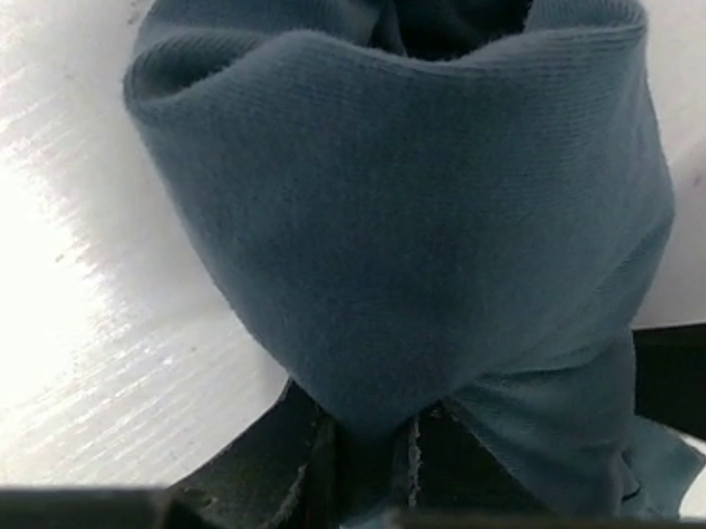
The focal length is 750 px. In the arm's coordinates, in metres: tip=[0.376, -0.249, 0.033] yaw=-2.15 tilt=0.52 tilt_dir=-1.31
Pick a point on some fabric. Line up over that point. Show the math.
Fabric: at (388, 98)
Spot straight below the gripper: (349, 304)
Gap right in the image: about -0.006 m (measured parallel to the ground, though from here the point appears right of the landing spot)
Gap up in the image: about 0.061 m
Image right, in the arm's axes = (cos(yaw), sin(yaw)) = (cos(-2.15), sin(-2.15)) = (-0.547, -0.837)
Image up, in the arm's axes = (-sin(yaw), cos(yaw)) = (0.837, -0.547)
Move = gap right * image right + gap up * image up = -0.006 * (-0.547, -0.837) + 0.061 * (0.837, -0.547) = (0.054, -0.028) m
New position = tip + move = (0.376, -0.249) + (0.054, -0.028) = (0.430, -0.277) m
Length of the move = sqrt(0.054^2 + (-0.028)^2) = 0.061 m
Lined up to begin with (within 0.02 m)? 0.061 >= 0.02, so no
